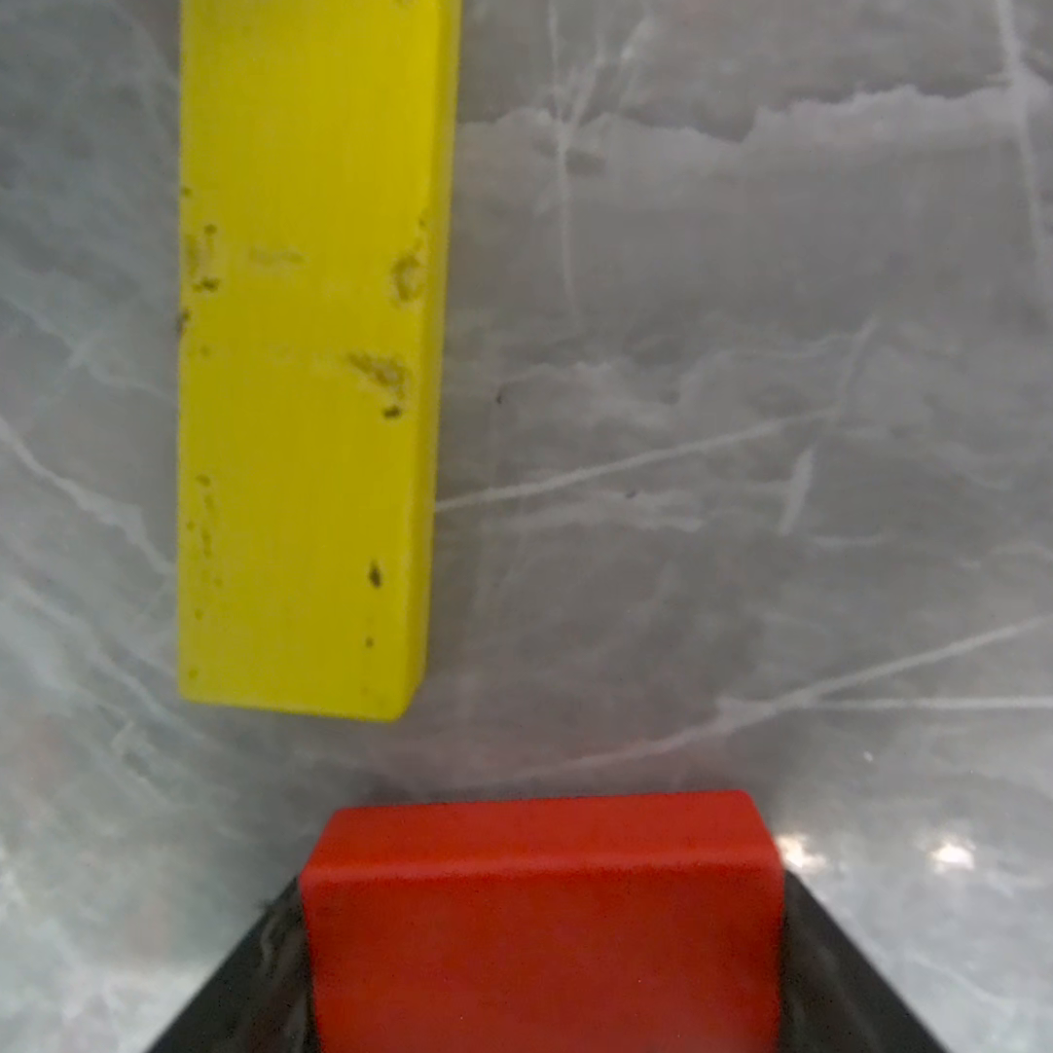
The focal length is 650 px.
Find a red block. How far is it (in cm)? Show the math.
Location: (540, 934)
Opposite edges: (311, 947), (781, 926)
Size in pixels = sqrt((781 - 311)^2 + (947 - 926)^2) = 470 px
True size: about 5.7 cm
Distance from the camera = focal length * true size / size in pixels = 650 * 5.7 / 470 = 7.9 cm
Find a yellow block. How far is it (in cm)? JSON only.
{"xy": [319, 51], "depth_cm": 7.3}
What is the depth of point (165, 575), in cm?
9.6
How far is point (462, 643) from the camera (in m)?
0.10
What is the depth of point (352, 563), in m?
0.08
